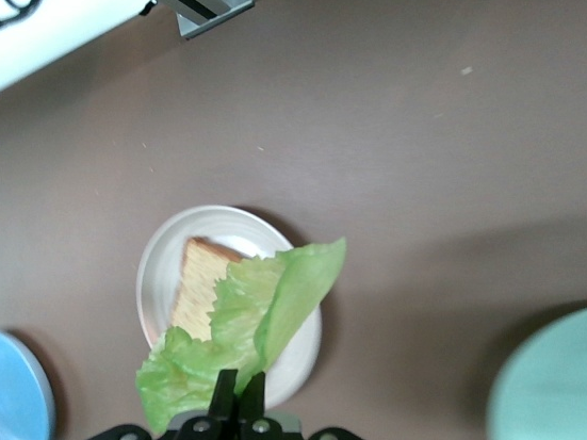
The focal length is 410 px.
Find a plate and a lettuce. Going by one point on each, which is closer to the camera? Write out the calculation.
Plate: pixel (231, 227), depth ~ 39.4 cm
Lettuce: pixel (266, 296), depth ~ 18.8 cm
Depths: 18.8 < 39.4
Closer to the camera: lettuce
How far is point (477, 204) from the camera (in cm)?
31.1
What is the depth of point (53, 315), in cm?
54.4
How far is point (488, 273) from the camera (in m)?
0.313
